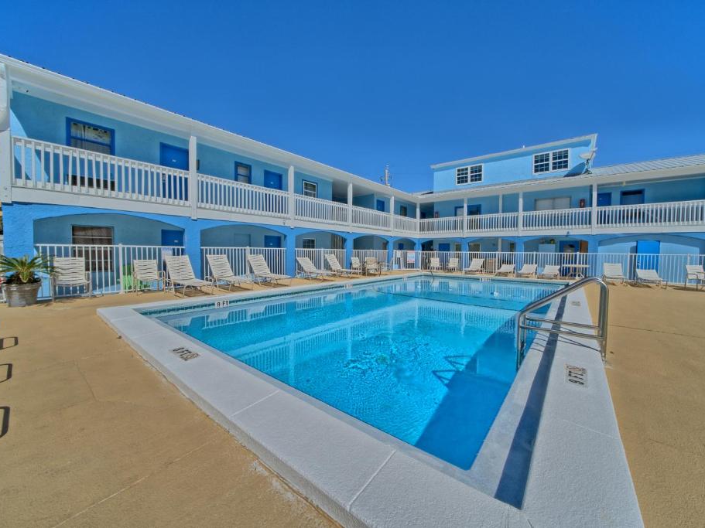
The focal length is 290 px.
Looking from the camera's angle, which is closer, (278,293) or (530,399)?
(530,399)

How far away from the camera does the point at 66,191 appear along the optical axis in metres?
7.87

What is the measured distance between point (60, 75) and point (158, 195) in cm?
356

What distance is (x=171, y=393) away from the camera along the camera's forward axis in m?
2.95

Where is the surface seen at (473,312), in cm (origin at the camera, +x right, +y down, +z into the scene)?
(354, 141, 814)

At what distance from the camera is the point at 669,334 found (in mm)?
4734

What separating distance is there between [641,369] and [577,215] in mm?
15021

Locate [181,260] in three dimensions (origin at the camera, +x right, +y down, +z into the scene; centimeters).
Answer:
(-533, -13, 927)

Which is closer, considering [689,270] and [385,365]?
[385,365]

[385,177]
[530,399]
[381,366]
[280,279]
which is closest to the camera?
[530,399]

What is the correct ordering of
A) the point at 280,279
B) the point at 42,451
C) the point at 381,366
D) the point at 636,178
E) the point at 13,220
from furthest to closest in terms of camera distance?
1. the point at 636,178
2. the point at 280,279
3. the point at 13,220
4. the point at 381,366
5. the point at 42,451

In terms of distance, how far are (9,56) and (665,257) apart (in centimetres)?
2456

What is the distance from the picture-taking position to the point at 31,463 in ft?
6.50

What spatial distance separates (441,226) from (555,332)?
16561mm

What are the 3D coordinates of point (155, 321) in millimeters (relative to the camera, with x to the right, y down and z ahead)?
(-3555, 1040, 5401)

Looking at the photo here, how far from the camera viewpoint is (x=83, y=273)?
7.99 metres

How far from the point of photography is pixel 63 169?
949 centimetres

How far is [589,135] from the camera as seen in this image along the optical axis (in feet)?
55.8

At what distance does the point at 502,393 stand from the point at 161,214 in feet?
34.5

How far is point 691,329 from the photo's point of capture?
198 inches

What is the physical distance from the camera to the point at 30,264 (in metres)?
6.99

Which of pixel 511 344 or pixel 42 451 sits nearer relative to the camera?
pixel 42 451

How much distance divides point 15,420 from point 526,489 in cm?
382
